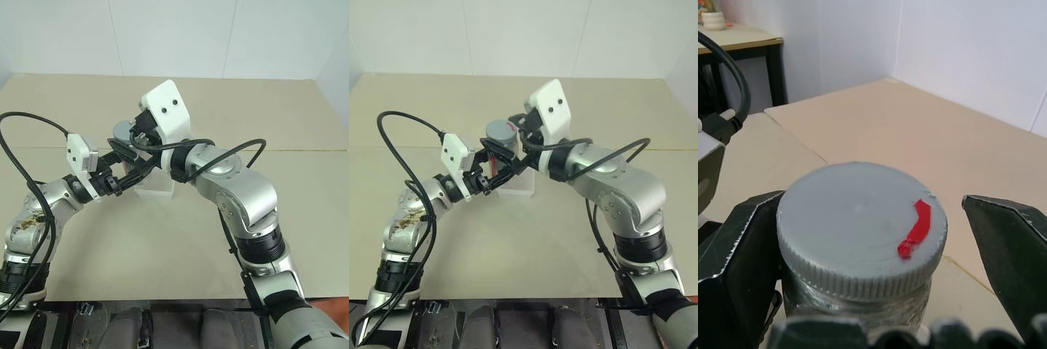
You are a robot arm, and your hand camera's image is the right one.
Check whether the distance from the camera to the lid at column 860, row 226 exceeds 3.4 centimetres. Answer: yes
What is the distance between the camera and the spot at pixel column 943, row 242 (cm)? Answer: Close to 7.7 centimetres.
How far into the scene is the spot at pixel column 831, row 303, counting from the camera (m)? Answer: The spot at pixel column 831, row 303 sits about 0.067 metres away.
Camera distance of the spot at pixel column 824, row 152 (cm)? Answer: I'd say 48.2 centimetres.
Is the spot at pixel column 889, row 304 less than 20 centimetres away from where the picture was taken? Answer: yes
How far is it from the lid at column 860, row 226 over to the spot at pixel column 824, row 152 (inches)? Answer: approx 16.6 inches
